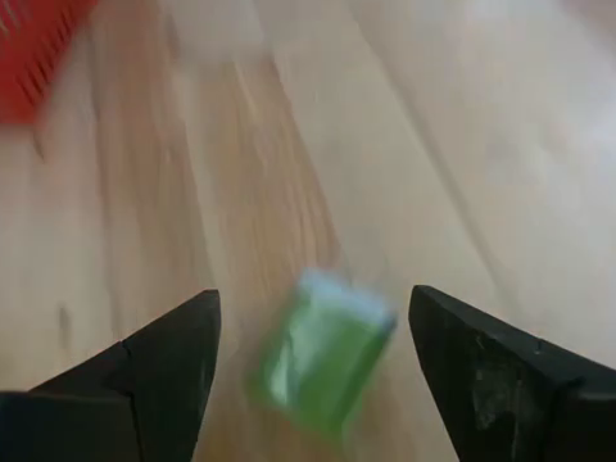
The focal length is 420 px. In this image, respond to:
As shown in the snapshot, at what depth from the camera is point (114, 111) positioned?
0.17 m

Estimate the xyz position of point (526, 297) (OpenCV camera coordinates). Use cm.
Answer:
(7.0, 2.1, 13.6)

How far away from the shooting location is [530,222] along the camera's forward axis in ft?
0.49

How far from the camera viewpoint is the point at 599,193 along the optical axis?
154mm

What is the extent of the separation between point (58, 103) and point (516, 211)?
0.19 m

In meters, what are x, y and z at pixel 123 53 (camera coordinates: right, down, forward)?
(-0.085, -0.082, 0.186)

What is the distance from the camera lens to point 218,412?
0.12m

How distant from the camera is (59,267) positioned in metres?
0.14

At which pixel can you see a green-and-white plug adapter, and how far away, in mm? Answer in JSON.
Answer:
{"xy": [321, 353], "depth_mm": 101}

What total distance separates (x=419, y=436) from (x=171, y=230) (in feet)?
0.34

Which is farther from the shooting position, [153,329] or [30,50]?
[30,50]

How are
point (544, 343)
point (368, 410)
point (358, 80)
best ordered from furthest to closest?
point (358, 80) → point (368, 410) → point (544, 343)

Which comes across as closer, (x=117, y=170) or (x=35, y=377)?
(x=35, y=377)

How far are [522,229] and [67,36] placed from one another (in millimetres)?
207

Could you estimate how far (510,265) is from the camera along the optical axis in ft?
0.46

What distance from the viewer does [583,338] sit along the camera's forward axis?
130 mm

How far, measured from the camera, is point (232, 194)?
15.2 cm
